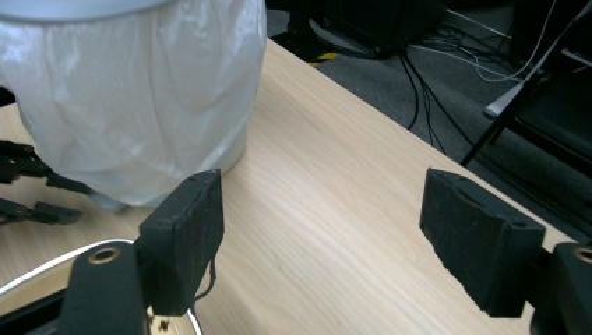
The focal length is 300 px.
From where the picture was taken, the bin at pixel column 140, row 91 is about 0.225 m away.
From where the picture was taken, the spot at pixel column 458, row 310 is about 0.328 m away.
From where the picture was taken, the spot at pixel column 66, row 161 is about 0.270 m away.
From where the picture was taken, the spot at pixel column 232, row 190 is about 0.398 m away.
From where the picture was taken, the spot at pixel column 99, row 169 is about 0.268 m away.
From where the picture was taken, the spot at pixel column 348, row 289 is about 0.332 m away.
